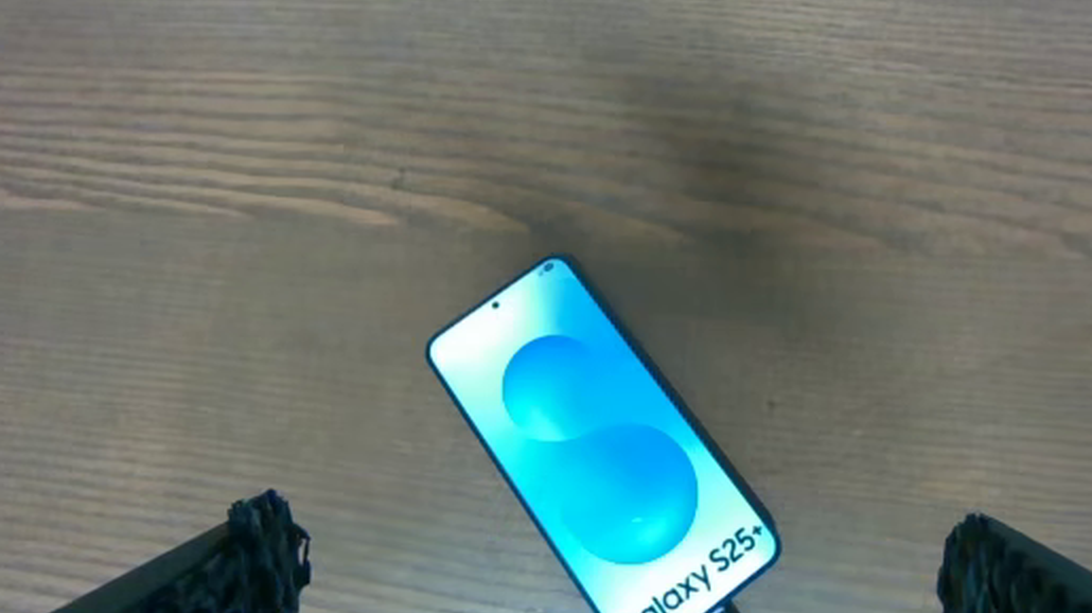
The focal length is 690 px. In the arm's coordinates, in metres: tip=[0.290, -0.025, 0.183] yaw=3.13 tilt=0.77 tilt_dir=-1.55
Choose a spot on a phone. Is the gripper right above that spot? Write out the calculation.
Phone: at (649, 516)
Where the gripper would land: (631, 545)
Gap right in the picture ~ 0.007 m
Gap up in the picture ~ 0.011 m
Picture right, in the arm's axes = (cos(yaw), sin(yaw)) = (cos(3.13), sin(3.13)) = (-1.000, 0.012)
Picture up, in the arm's axes = (-sin(yaw), cos(yaw)) = (-0.012, -1.000)
Move = gap right * picture right + gap up * picture up = 0.007 * (-1.000, 0.012) + 0.011 * (-0.012, -1.000) = (-0.007, -0.011) m
New position = tip + move = (0.290, -0.025) + (-0.007, -0.011) = (0.283, -0.036) m
Distance to move = sqrt((-0.007)**2 + (-0.011)**2) = 0.013 m
Lined up (within 0.02 m)? 0.013 < 0.02, so yes
